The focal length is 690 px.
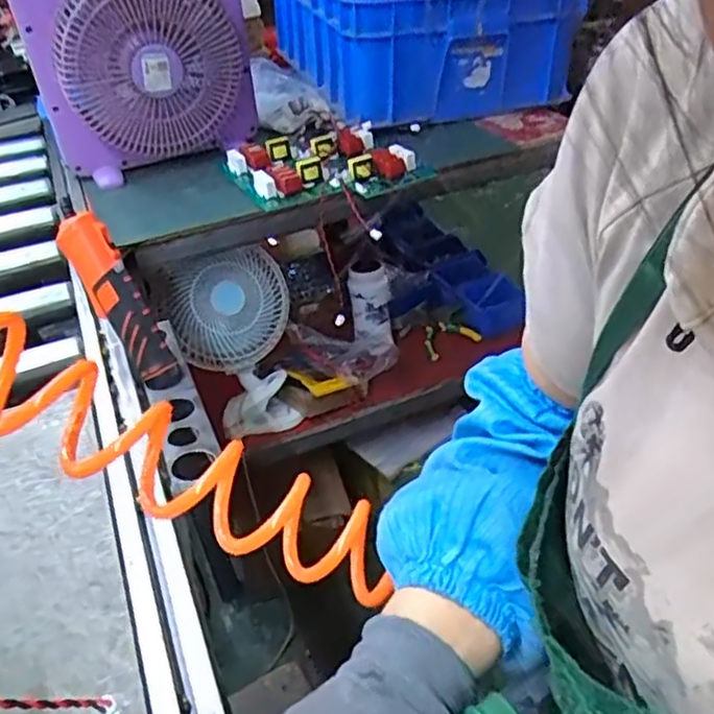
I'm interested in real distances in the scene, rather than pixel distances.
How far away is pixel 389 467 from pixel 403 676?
1.026 metres

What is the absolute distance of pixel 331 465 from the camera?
1.240 m

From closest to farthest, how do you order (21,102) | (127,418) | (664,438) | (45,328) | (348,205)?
(664,438) < (127,418) < (45,328) < (348,205) < (21,102)

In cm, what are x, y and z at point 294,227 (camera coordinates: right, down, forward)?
(-8.7, -18.2, 97.0)

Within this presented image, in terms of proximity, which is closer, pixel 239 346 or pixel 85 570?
pixel 85 570

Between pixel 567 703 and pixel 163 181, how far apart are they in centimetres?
95.3

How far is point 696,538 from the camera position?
0.235 metres

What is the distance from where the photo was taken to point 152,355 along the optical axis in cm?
70.9

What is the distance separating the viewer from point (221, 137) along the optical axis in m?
1.061

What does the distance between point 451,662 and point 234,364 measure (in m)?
0.812

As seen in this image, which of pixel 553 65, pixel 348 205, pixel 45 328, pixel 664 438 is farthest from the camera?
pixel 553 65

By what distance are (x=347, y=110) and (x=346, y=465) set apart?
0.622 meters

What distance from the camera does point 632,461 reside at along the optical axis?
0.256 m

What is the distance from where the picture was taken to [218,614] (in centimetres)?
126.3

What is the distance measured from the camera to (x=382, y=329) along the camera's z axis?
1283 mm

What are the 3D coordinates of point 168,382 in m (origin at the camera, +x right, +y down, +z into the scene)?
(-0.196, 0.027, 0.719)

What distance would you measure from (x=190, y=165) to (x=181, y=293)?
0.227m

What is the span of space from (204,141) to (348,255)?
0.542 meters

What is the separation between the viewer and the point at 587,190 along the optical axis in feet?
0.904

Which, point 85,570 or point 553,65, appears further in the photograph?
point 553,65

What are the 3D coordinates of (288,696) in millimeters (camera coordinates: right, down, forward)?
(-103, 513, 1044)

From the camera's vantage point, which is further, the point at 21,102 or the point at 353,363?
the point at 21,102

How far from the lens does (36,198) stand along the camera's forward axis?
1.146 meters
